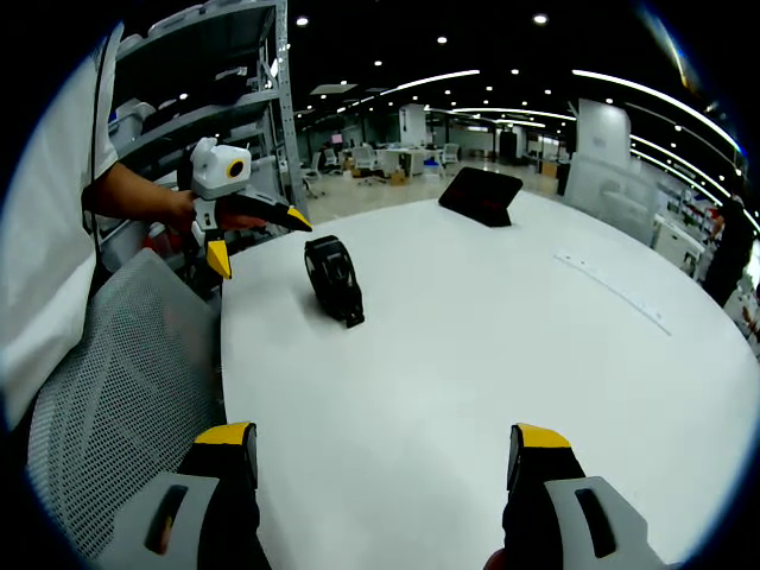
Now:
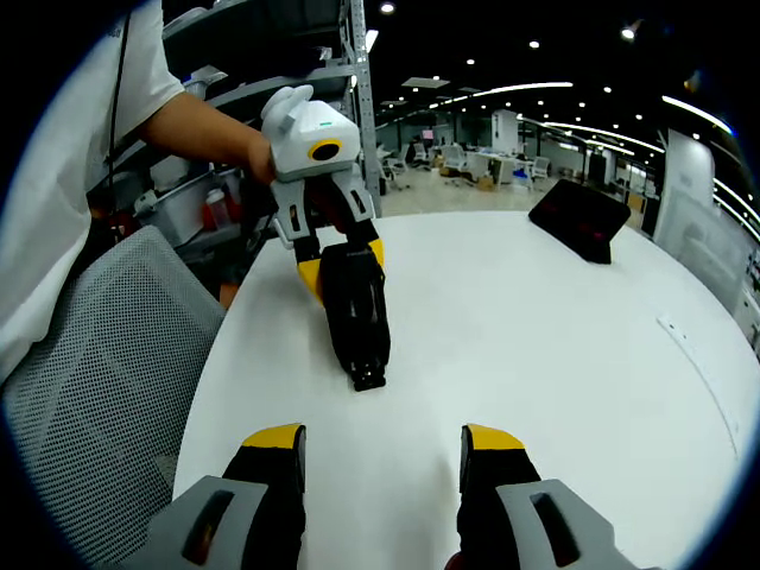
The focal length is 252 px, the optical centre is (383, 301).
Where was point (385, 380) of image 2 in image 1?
[365, 319]
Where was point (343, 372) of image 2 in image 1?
[335, 323]
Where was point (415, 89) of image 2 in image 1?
[322, 96]
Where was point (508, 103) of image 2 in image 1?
[415, 97]
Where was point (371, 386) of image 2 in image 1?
[357, 324]
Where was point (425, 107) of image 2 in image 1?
[333, 112]
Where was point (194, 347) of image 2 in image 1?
[204, 346]
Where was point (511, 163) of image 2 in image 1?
[421, 154]
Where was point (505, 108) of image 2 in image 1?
[412, 102]
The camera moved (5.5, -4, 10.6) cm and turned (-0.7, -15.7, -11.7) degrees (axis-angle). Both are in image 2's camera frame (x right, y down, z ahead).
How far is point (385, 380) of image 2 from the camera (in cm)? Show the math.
Same point in image 1: (365, 319)
Lens distortion: small
Without the rotation = (365, 319) rotated by (0.7, 15.7, 11.7) degrees = (431, 319)
Parallax in y = 319 - 380 = -61 px
Pixels from centre = 319 - 301 = 18 px
Depth = (focal length * move down - pixels from centre * move ahead) / parallax = (252 * (-4) - 18 * 10.6) / (-61) = (-1008 - 190.8) / (-61) = -1198.8 / (-61) = 19.7 cm
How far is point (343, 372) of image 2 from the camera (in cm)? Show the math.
Same point in image 1: (335, 323)
Lens distortion: small
Without the rotation = (335, 323) rotated by (0.7, 15.7, 11.7) degrees = (401, 317)
Parallax in x = 401 - 343 = 58 px
Pixels from centre = 401 - 383 = 18 px
Depth = (focal length * move right - pixels from centre * move ahead) / parallax = (252 * 5.5 - 18 * 10.6) / 58 = (1386 - 190.8) / 58 = 1195.2 / 58 = 20.6 cm
